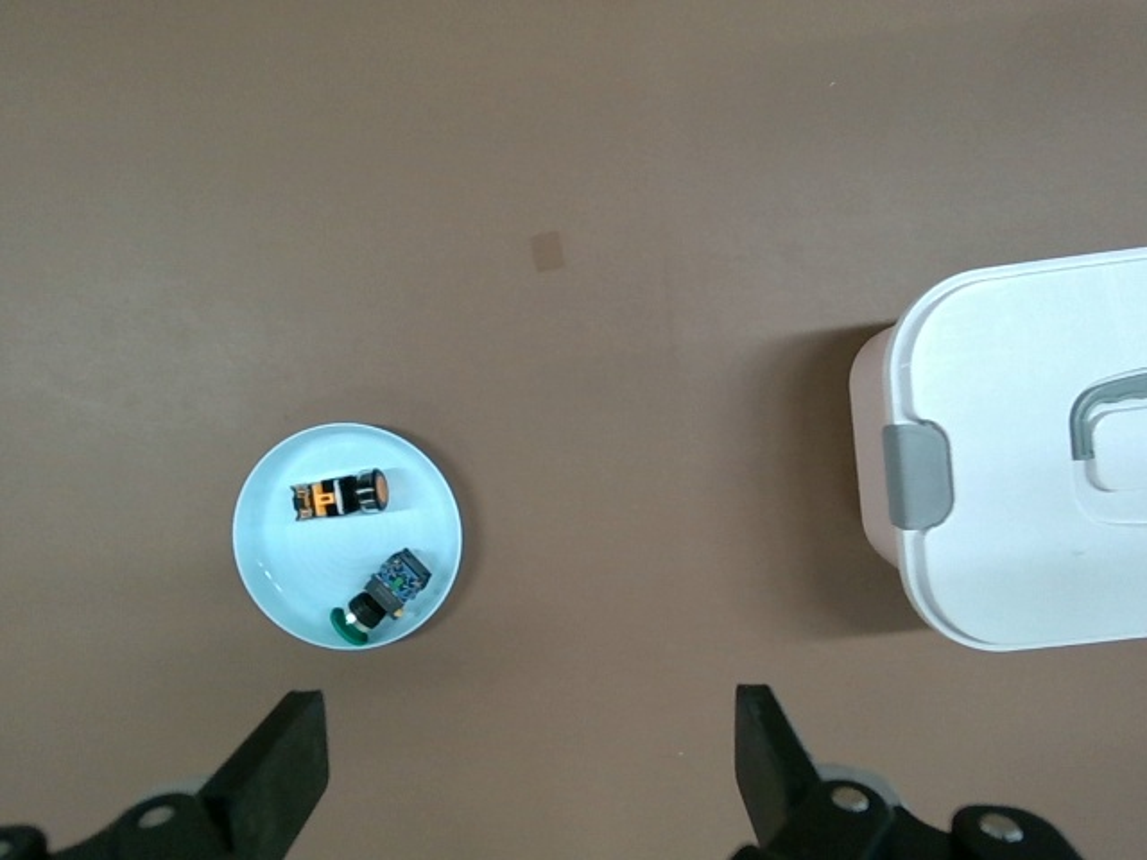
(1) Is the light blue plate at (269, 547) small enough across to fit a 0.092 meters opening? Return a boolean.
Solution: false
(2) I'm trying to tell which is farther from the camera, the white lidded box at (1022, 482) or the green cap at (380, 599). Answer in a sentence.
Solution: Of the white lidded box at (1022, 482) and the green cap at (380, 599), the one farther from the camera is the green cap.
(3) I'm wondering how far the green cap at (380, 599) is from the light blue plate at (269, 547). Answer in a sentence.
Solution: The real-world distance between the light blue plate at (269, 547) and the green cap at (380, 599) is approximately 0.11 meters.
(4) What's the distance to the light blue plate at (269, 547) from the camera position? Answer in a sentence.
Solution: The distance between the lens and the light blue plate at (269, 547) is 0.58 meters.
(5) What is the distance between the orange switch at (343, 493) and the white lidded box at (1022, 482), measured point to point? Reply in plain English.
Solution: Straight-line distance, the orange switch at (343, 493) to the white lidded box at (1022, 482): 0.47 meters.
